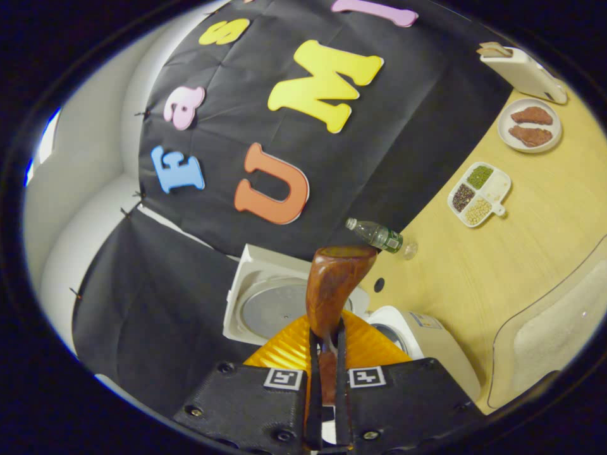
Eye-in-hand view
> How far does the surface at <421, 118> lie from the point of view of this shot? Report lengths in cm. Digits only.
45.5
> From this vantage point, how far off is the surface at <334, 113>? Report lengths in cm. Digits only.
53.7
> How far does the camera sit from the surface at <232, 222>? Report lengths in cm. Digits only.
83.3
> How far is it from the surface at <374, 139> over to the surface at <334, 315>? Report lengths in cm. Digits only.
62.1
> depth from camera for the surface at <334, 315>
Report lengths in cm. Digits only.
9.9
